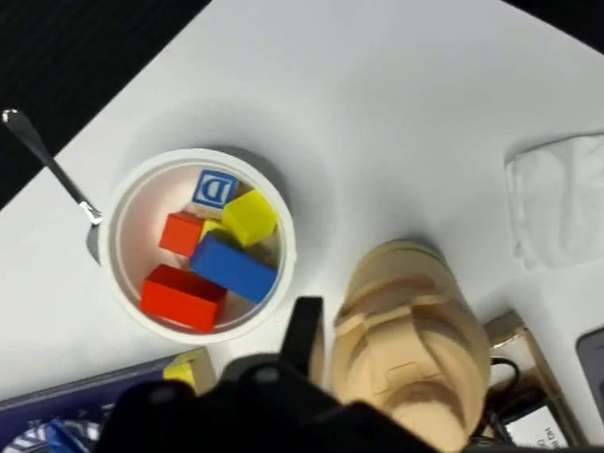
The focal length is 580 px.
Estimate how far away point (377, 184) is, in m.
0.507
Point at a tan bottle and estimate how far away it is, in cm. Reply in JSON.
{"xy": [411, 356], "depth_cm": 27.5}
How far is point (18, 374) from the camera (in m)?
0.544
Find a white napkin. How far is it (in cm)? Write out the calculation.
Location: (576, 195)
Edges: (568, 138), (586, 261)
Span in the image = sqrt((586 - 568)**2 + (261 - 138)**2) = 124 px
Actual span ~ 10.8 cm
Depth = focal length * actual span / span in the image = 580 * 10.8 / 124 = 50.5 cm
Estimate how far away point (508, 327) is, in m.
0.502
